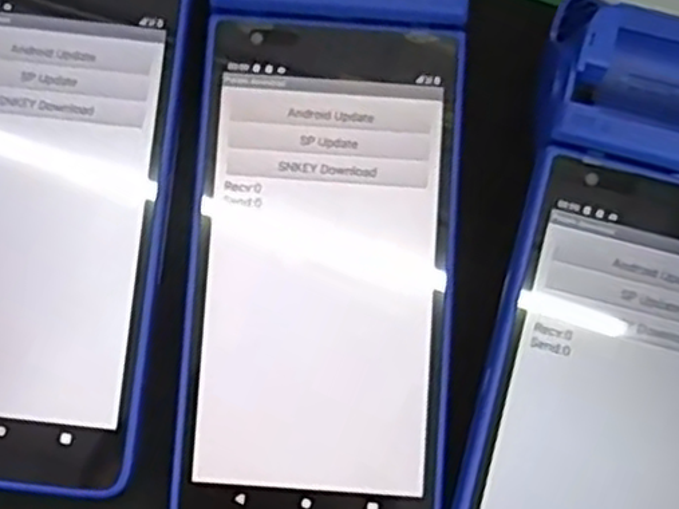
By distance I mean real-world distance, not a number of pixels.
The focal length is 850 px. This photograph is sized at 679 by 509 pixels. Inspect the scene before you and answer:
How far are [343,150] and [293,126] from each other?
17 mm

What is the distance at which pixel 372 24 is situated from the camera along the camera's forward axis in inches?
10.32

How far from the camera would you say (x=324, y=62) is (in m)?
0.261

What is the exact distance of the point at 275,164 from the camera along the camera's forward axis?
0.259 metres

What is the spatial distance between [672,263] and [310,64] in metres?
0.123

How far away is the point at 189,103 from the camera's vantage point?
0.852 feet

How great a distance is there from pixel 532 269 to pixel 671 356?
0.047m

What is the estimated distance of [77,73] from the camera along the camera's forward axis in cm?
25.8

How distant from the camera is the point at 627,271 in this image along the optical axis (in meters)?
0.256

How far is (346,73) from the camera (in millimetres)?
261

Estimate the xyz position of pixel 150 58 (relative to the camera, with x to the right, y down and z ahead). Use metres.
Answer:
(-0.059, -0.061, 0.260)

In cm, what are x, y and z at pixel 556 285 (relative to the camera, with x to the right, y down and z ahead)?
(6.4, 0.9, 25.5)

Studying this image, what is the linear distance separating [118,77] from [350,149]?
76 millimetres

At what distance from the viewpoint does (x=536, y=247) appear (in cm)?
25.6

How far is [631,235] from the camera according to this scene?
25.7cm

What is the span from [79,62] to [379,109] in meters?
0.095

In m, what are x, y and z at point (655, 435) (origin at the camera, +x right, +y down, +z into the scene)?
(0.092, 0.053, 0.256)
